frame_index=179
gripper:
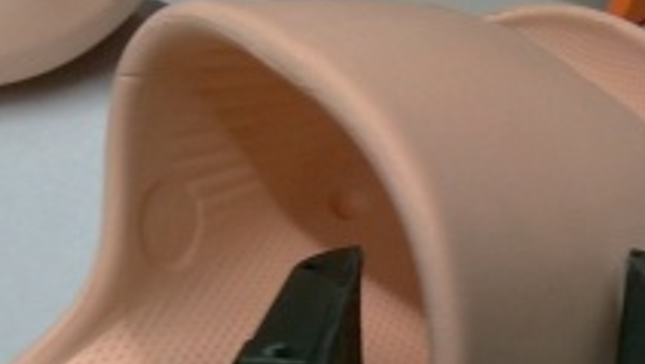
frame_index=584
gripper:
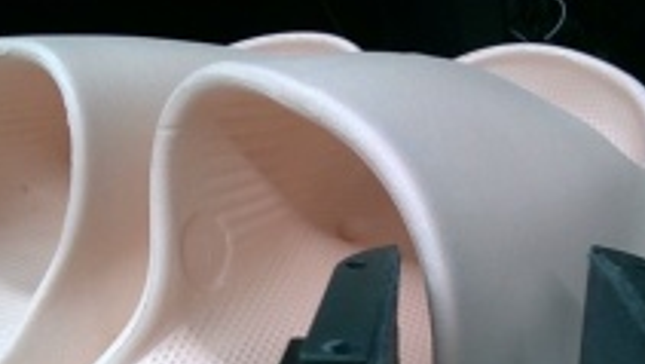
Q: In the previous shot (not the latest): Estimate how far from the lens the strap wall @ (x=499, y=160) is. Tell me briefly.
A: About 9.2 cm.
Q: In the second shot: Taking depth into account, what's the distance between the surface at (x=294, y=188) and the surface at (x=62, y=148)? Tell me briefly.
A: About 9.7 cm.
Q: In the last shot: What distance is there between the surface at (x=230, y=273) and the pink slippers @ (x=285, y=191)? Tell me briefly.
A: ~2.7 cm
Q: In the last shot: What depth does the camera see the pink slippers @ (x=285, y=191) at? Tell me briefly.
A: Approximately 17.8 cm.
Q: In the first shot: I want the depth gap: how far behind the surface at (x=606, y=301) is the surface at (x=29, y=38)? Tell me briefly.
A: Close to 17.1 cm.
